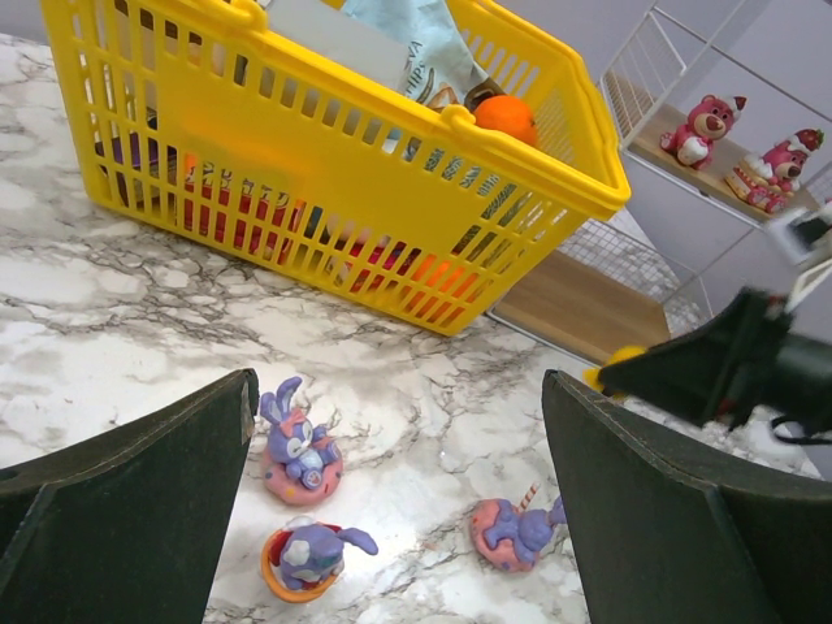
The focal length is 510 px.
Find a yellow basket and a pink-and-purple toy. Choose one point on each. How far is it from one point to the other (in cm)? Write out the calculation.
Yellow basket: pixel (221, 135), depth ≈ 38.2 cm
Pink-and-purple toy: pixel (510, 533), depth ≈ 40.6 cm
Difference across the image ≈ 38.2 cm
Depth difference = 40.6 - 38.2 = 2.4 cm
Distance = sqrt(difference across the image^2 + depth difference^2) = sqrt(38.2^2 + 2.4^2) = 38.3 cm
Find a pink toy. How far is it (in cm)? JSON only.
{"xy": [715, 116], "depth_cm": 43.9}
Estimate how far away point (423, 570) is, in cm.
39.1
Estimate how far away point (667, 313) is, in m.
0.800
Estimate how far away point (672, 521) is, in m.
0.074
